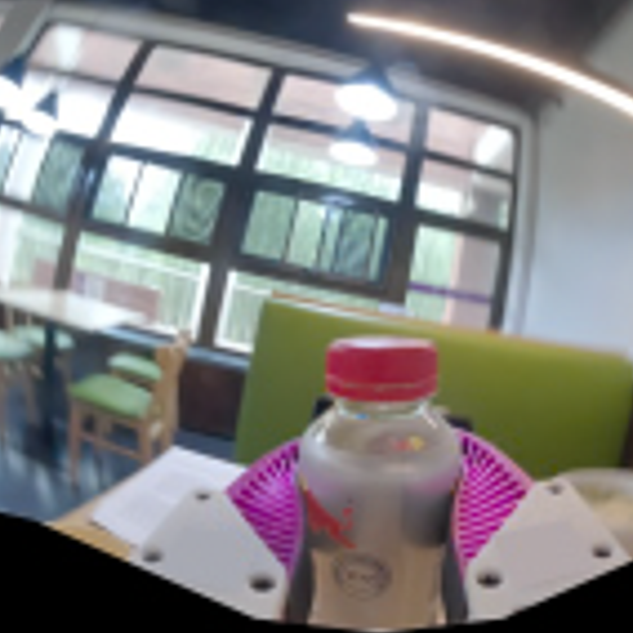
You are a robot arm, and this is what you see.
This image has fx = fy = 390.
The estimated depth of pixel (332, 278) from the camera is 2.83 meters.
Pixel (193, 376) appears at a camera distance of 2.51 meters.
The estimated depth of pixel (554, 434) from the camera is 1.14 meters.
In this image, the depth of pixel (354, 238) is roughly 2.84 meters.
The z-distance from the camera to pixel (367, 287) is 2.84 meters.
